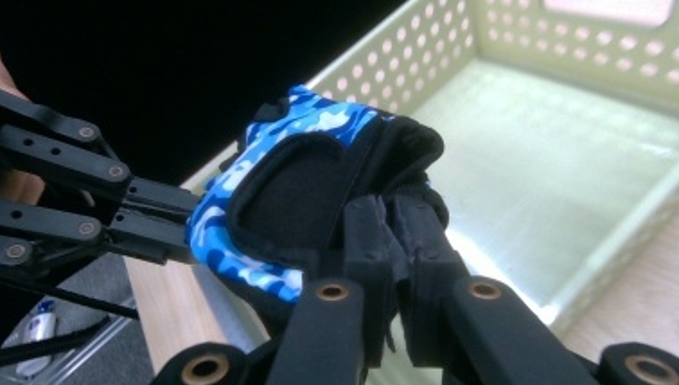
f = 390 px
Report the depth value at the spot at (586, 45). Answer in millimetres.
261 millimetres
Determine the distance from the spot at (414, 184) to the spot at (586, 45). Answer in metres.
0.230 metres
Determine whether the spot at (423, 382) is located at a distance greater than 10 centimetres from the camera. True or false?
True
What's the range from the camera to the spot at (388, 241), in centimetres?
8.9 centimetres
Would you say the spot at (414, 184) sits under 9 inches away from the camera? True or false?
True
